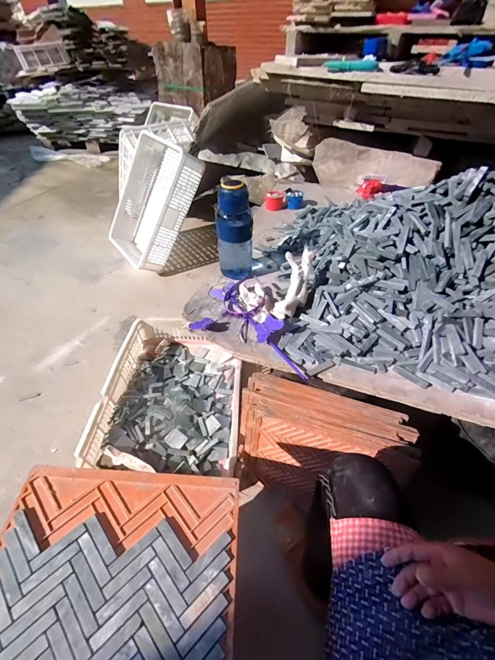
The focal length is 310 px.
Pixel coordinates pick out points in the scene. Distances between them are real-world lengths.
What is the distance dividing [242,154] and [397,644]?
151.3cm

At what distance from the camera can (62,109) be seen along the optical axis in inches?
84.33

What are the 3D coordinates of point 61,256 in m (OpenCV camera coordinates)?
(-0.986, -0.388, 1.614)

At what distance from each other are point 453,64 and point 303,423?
1.019 meters

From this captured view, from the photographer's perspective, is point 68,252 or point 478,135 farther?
point 68,252

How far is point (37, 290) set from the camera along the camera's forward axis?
1.357m

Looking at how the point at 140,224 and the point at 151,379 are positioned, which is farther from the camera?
the point at 140,224

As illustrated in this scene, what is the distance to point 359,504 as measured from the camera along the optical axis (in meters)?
0.450

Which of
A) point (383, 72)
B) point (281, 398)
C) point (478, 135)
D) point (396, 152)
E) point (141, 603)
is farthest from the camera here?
point (396, 152)

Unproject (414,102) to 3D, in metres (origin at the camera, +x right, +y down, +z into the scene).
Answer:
(0.499, -0.679, 0.930)

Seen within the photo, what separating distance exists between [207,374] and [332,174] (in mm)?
915

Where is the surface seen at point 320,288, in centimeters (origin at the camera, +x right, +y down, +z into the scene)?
(15.9, -9.1, 67.1)

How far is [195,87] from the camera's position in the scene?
6.118 ft

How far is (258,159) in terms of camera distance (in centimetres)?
134.7

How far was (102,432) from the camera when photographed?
0.915 meters

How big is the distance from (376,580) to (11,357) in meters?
1.337

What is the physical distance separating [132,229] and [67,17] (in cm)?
140.5

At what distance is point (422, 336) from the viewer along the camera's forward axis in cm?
58.7

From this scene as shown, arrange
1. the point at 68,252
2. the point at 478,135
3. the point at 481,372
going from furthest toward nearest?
the point at 68,252 → the point at 478,135 → the point at 481,372

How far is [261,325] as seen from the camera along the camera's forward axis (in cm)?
62.4

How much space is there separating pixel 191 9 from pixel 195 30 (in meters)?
0.131

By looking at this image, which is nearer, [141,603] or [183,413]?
[141,603]

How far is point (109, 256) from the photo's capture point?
164.3cm
